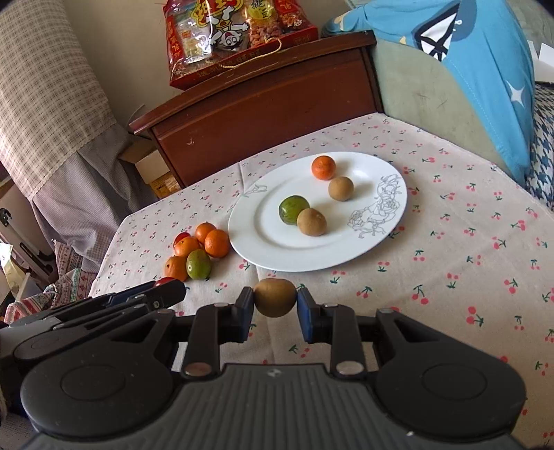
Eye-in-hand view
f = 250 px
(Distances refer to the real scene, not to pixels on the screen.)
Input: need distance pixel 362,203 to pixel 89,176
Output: About 61.6 centimeters.
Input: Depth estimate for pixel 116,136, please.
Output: About 61.2 centimeters.
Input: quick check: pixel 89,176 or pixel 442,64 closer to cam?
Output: Pixel 442,64.
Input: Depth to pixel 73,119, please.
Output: About 46.1 centimeters.
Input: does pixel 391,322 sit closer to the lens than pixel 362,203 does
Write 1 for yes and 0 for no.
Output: 1
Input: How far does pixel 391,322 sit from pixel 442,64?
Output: About 31.2 centimeters.
